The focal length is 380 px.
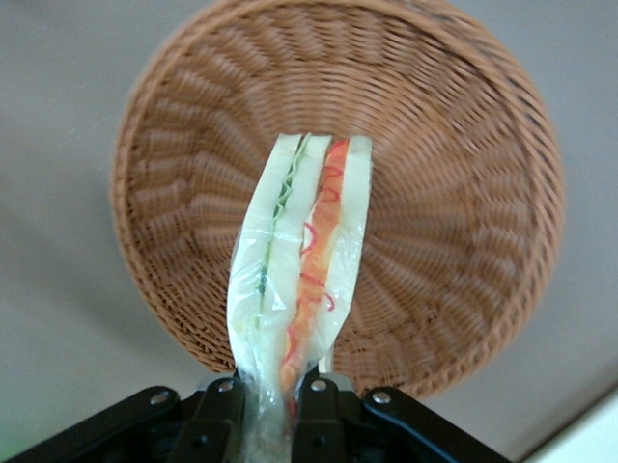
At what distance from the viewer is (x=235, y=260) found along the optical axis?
0.477 feet

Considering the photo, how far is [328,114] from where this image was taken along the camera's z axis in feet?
0.849

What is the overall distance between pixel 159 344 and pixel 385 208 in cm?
25.7

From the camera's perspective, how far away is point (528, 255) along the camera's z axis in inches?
8.85

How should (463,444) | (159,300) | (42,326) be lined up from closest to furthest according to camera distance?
1. (463,444)
2. (159,300)
3. (42,326)

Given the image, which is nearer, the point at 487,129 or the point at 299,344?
the point at 299,344

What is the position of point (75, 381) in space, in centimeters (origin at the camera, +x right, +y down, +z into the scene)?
(-25.5, 15.7, 40.1)

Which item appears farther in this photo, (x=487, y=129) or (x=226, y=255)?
(x=226, y=255)

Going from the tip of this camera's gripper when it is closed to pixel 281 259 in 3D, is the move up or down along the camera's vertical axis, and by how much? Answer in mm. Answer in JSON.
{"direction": "up", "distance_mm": 44}

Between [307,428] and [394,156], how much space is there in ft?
0.673

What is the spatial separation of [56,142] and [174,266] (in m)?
0.150

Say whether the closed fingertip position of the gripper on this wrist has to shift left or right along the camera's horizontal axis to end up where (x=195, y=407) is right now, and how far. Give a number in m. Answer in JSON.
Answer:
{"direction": "left", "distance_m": 0.023}

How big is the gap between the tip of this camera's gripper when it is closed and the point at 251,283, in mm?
45

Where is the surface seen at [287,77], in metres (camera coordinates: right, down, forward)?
(-0.017, -0.109, 0.257)

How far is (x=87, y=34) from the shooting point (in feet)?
0.923

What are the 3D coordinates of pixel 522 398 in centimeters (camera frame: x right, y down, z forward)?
(18.1, 13.9, 31.8)

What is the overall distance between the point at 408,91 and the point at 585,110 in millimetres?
116

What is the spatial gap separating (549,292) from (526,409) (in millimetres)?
112

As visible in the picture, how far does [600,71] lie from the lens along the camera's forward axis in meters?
0.235

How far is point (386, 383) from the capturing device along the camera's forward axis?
280 millimetres

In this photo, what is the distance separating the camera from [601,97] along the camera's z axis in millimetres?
240

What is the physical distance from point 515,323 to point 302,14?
227 millimetres

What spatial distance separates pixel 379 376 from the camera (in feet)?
0.940

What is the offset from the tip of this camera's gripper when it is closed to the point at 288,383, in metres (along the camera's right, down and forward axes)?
(0.004, -0.004, -0.041)

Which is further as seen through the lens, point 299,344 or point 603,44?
point 603,44

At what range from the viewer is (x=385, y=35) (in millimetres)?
215

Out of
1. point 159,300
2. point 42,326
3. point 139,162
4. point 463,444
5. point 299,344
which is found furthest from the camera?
point 42,326
